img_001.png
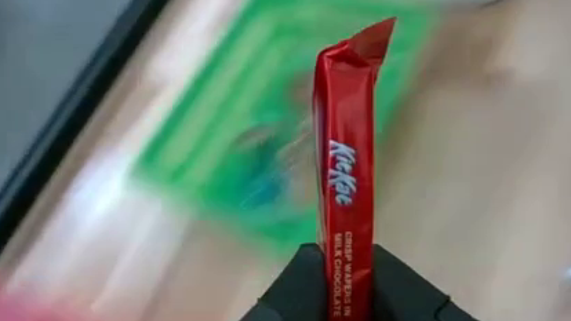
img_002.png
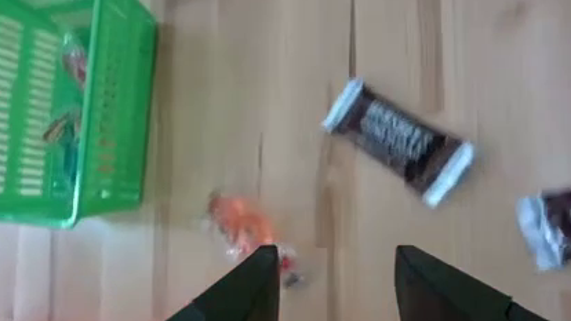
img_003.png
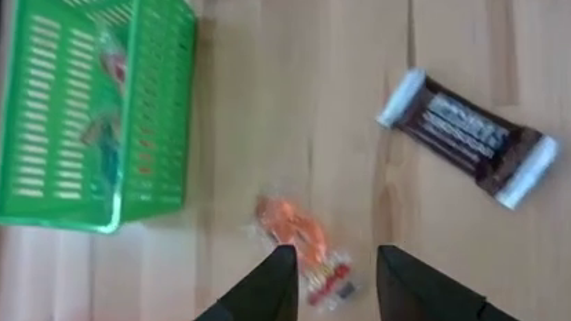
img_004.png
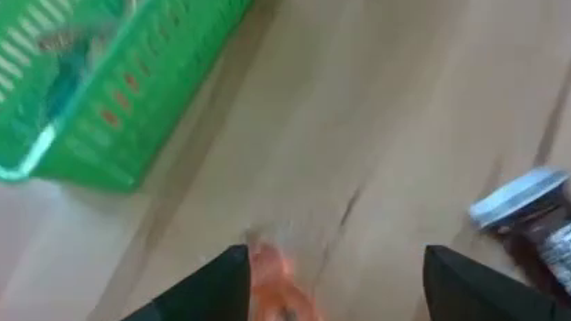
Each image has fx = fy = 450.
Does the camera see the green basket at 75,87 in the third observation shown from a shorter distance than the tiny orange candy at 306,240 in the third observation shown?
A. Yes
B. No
B
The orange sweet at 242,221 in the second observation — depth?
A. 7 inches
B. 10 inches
B
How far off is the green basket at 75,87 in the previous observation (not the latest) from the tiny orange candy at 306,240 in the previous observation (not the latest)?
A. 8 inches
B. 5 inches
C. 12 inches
A
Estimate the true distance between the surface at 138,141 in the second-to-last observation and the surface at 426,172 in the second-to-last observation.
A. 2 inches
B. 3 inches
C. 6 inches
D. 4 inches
C
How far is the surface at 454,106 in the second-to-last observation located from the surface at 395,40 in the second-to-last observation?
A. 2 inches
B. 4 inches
A
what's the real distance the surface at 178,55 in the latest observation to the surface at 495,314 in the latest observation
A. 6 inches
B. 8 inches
A
